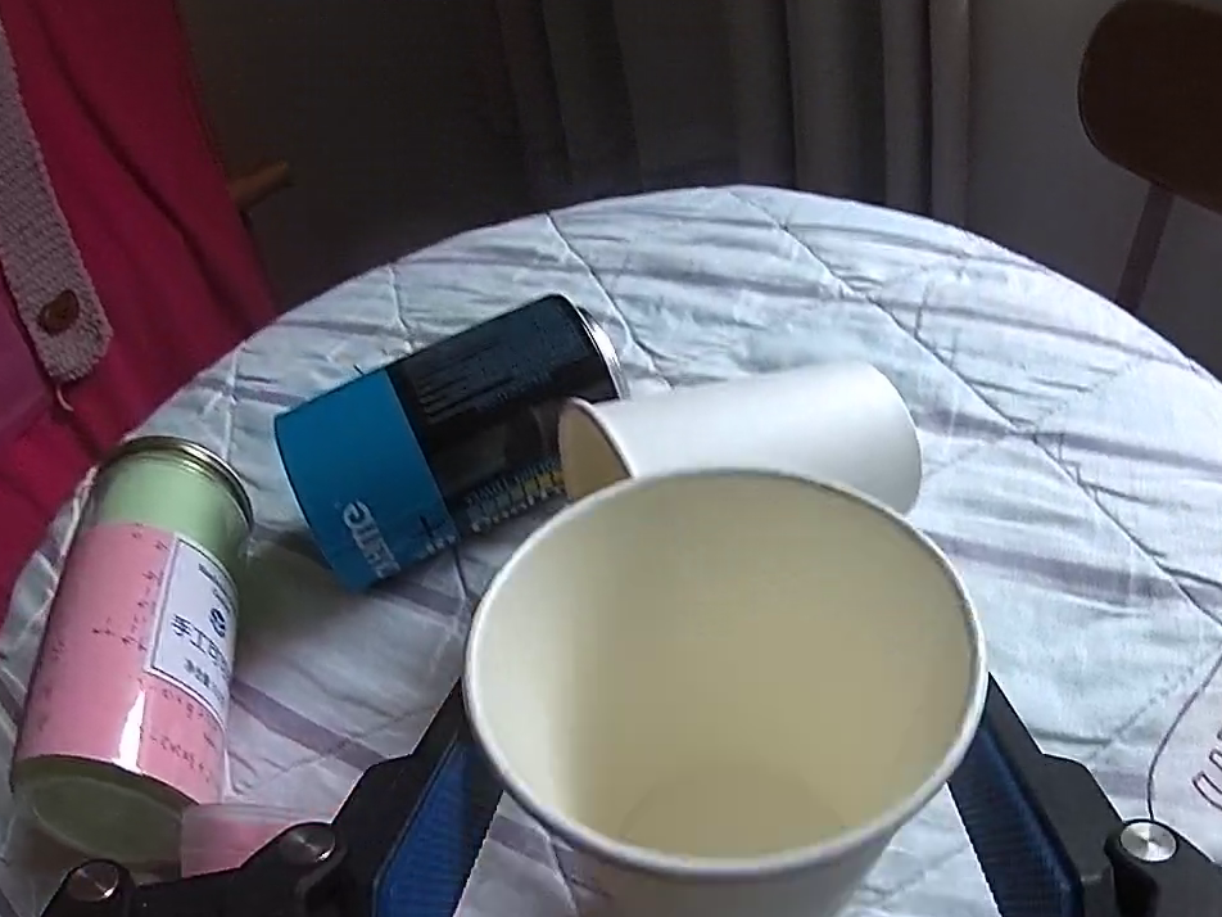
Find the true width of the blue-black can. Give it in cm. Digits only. 6.1
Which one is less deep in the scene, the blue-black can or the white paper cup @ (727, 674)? white paper cup
